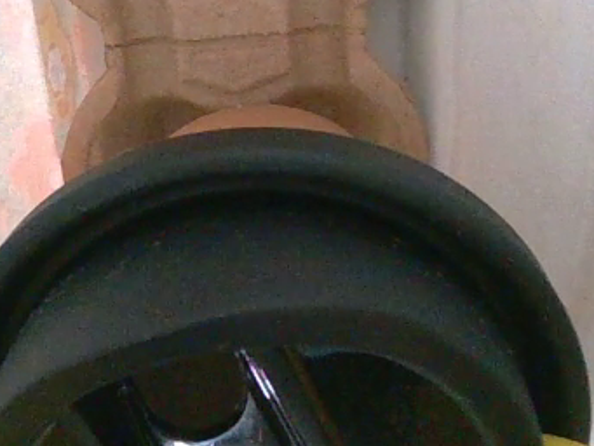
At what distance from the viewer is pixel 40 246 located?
0.080 meters

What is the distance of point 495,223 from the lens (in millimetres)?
82

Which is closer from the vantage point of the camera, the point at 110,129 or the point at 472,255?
the point at 472,255

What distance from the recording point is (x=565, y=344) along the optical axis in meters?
0.086

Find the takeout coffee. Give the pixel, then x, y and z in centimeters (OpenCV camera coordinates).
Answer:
(258,408), at (-0.4, 2.1, 7.6)

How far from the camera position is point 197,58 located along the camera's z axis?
179mm

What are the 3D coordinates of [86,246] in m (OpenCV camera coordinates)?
(-0.025, 0.003, 0.081)

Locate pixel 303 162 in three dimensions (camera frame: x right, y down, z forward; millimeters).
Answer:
(1, -7, 77)

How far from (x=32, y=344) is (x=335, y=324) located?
33 mm

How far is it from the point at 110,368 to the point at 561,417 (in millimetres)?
59

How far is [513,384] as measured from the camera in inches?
2.83

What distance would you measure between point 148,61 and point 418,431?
0.134 metres

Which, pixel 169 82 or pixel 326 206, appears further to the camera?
pixel 169 82

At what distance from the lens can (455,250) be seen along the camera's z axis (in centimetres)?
8.2

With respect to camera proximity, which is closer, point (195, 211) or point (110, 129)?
point (195, 211)

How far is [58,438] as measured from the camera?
0.232ft

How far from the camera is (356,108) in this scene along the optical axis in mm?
193
